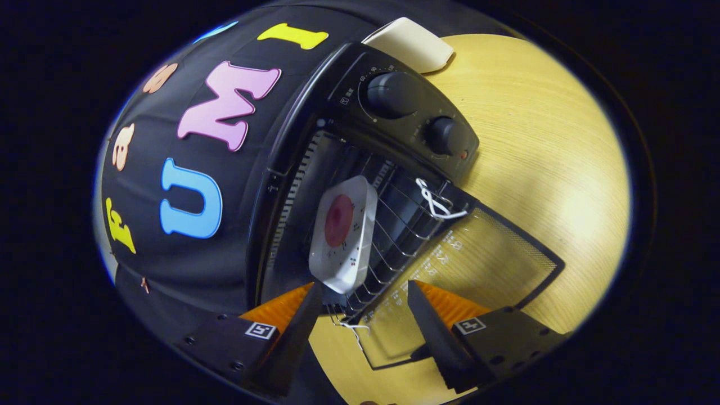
[INFO] the black toaster oven at <342, 79> distance from lens: 8.1 centimetres
[INFO] the surface at <476, 282> depth (from camera): 14.9 centimetres
[INFO] the surface at <278, 90>/the white square plate at <360, 253> farther from lens: the surface at <278, 90>
[INFO] measured distance the surface at <465, 256> to the black toaster oven at <342, 79>: 21.0 centimetres
[INFO] depth reading for the surface at <401, 122>: 11.1 centimetres
[INFO] the surface at <273, 207> depth value: 11.1 centimetres
